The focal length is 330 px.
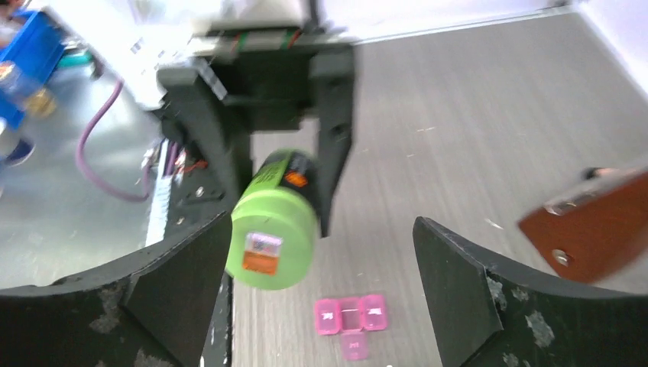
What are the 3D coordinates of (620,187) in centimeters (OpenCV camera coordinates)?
(28.7, 0.3, 32.0)

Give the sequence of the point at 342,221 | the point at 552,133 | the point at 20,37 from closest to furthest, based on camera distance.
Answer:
the point at 342,221 < the point at 552,133 < the point at 20,37

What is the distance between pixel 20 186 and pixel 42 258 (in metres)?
0.164

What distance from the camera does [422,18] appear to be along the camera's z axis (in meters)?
0.710

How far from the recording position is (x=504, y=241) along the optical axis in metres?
0.452

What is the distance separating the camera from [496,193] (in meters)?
0.489

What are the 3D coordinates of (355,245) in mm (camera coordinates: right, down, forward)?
(42, 86, 468)

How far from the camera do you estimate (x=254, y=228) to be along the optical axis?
0.551ft

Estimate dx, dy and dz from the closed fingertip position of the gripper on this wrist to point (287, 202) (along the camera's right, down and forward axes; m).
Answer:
(-0.018, -0.007, 0.032)

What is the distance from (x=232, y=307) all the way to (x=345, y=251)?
16.9cm

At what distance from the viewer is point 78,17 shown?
35.0 cm

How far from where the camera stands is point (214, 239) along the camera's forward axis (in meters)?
0.131

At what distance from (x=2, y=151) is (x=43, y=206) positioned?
127 mm

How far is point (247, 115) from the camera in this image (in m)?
0.204

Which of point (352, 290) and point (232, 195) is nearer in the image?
point (232, 195)

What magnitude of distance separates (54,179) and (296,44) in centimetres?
61.6

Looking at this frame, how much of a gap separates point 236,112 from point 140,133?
0.507 m

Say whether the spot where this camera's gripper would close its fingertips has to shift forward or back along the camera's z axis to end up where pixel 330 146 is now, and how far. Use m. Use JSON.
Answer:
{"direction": "forward", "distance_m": 0.042}

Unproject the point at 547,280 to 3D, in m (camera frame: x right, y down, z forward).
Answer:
(0.051, 0.022, 0.076)

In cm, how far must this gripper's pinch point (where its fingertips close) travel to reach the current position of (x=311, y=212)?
4.5

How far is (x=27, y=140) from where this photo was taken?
0.602 m

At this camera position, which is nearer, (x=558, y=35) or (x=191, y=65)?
(x=191, y=65)

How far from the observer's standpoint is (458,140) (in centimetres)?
54.3

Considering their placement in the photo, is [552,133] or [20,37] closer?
[552,133]

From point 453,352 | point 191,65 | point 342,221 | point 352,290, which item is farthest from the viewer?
point 342,221

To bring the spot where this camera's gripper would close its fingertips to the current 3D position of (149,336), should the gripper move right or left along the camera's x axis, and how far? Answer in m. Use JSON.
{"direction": "left", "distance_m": 0.042}

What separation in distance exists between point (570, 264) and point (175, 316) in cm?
45.9
